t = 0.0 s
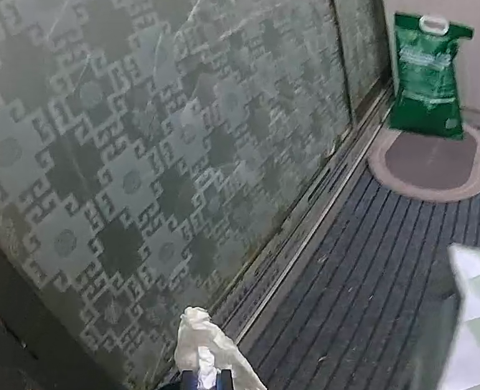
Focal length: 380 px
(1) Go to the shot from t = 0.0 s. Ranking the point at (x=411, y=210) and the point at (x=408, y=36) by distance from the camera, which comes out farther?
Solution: the point at (x=408, y=36)
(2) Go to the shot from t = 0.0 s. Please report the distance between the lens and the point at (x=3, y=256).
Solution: 0.305 meters
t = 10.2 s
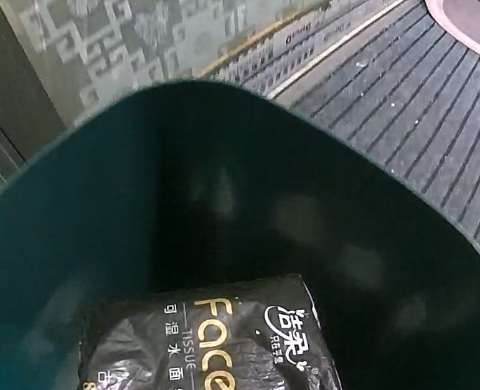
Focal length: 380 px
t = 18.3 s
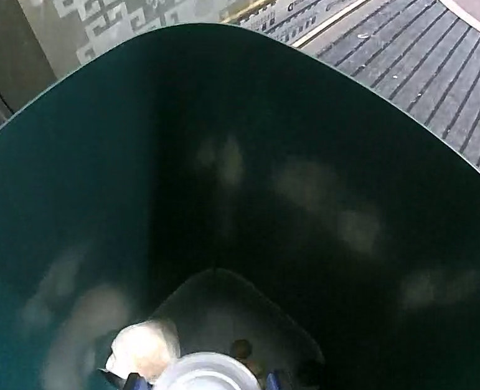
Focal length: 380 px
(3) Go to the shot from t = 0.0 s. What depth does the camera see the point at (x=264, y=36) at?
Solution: 0.627 meters
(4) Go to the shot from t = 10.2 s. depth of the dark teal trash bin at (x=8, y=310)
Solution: 0.187 meters
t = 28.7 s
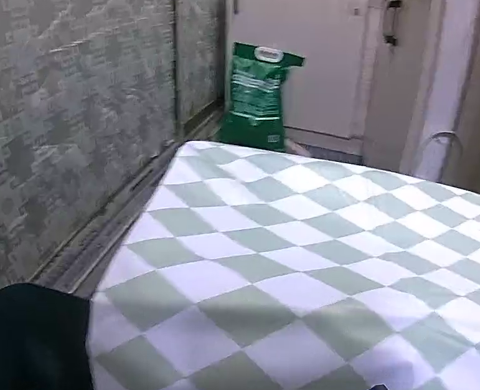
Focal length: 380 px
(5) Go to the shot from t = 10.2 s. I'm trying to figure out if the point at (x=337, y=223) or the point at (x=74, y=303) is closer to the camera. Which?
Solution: the point at (x=337, y=223)
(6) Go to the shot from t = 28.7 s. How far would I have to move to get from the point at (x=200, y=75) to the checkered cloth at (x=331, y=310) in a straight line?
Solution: 1.368 meters
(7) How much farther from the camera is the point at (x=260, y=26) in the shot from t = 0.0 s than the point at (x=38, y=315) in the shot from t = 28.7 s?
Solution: 0.192 meters
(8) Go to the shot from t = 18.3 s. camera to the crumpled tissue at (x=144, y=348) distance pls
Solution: 0.333 meters
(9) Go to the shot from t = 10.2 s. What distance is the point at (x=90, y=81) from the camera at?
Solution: 0.299 meters
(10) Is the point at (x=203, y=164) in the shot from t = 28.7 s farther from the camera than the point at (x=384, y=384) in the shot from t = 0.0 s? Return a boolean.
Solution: false
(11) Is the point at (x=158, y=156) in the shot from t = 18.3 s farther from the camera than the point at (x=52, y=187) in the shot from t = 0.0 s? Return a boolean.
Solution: false
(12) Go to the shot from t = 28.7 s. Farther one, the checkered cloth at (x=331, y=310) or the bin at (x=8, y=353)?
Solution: the bin
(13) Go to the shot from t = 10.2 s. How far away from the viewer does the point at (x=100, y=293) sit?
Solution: 0.263 meters
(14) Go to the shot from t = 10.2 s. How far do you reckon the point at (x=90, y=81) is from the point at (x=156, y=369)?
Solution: 0.274 meters
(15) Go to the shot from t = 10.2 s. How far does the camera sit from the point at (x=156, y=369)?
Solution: 0.091 meters
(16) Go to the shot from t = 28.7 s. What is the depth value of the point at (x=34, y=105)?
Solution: 0.568 meters
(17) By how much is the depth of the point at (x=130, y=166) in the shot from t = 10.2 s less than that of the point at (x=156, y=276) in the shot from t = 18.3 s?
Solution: 0.122 meters
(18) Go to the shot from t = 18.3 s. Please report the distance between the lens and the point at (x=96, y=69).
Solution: 0.167 meters
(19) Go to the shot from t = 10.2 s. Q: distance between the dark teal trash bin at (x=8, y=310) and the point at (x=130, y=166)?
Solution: 0.113 meters
